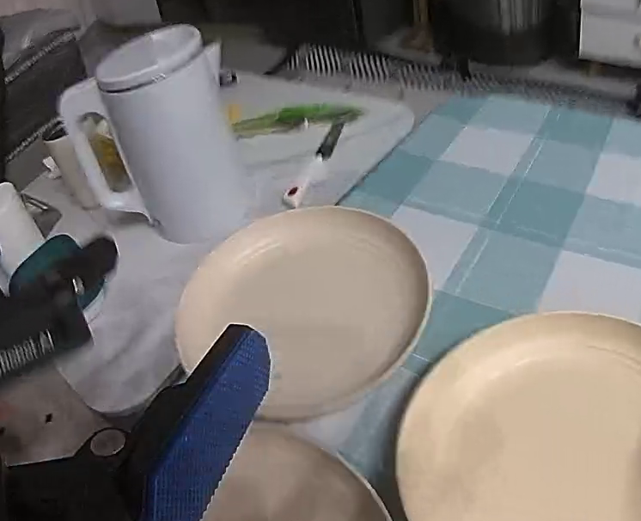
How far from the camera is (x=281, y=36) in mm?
1960

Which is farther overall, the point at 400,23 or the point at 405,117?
the point at 400,23

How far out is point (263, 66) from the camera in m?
1.820

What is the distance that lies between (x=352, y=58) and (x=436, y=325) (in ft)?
5.136

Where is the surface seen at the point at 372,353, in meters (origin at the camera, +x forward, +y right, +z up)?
(0.368, 0.035, -0.066)

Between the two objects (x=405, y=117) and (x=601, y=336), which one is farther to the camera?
(x=405, y=117)

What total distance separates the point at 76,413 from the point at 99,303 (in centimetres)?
13.5

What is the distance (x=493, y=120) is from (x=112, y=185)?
0.568m

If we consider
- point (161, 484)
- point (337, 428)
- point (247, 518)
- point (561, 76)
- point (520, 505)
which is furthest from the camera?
point (561, 76)

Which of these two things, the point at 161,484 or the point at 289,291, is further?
the point at 289,291

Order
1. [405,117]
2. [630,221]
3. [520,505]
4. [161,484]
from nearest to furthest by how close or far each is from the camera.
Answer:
[161,484] < [520,505] < [630,221] < [405,117]

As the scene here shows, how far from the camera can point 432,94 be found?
1.455 metres

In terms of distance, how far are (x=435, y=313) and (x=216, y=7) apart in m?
2.193

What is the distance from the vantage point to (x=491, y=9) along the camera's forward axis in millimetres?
1369

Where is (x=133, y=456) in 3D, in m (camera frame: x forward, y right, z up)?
(0.081, -0.033, -0.033)

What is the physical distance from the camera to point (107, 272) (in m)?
0.239

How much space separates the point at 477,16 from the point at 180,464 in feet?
5.306

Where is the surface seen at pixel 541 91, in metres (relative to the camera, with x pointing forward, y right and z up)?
(1.358, 0.623, 0.484)

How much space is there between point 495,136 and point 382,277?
0.725 feet

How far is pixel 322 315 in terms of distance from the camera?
0.403 meters

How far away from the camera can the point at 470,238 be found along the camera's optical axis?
1.388 feet

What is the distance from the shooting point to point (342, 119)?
0.761 m

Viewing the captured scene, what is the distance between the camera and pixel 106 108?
21.67 inches
